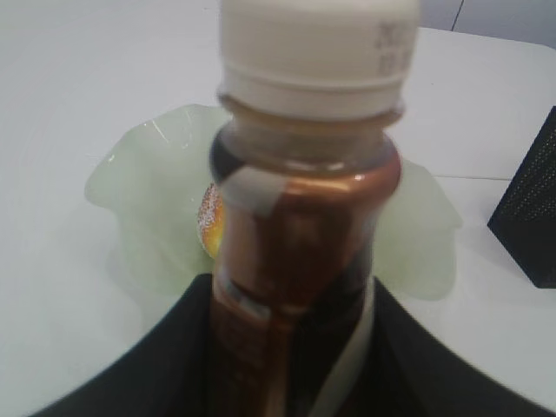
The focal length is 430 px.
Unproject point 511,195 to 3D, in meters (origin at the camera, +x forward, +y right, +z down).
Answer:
(0.334, 0.180, 0.000)

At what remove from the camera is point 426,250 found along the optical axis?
24.7 centimetres

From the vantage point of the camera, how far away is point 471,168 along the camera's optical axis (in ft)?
1.441

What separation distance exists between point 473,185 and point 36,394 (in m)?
0.379

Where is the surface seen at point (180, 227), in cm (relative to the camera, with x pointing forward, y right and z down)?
(28.0, -6.5, 2.1)

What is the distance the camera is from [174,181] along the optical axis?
0.299m

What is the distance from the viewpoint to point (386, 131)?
1.569ft

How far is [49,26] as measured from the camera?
573 millimetres

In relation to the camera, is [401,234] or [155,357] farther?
[401,234]

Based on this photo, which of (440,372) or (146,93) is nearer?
(440,372)

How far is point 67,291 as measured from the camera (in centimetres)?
23.6

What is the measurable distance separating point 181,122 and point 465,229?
0.239m

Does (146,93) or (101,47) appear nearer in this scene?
(146,93)

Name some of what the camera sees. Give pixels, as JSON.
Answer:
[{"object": "coffee", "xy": [300, 235]}]

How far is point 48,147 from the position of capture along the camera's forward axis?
0.346 metres

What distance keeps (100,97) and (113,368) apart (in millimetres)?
406

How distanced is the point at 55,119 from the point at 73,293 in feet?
0.686

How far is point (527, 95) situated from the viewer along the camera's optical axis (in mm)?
667
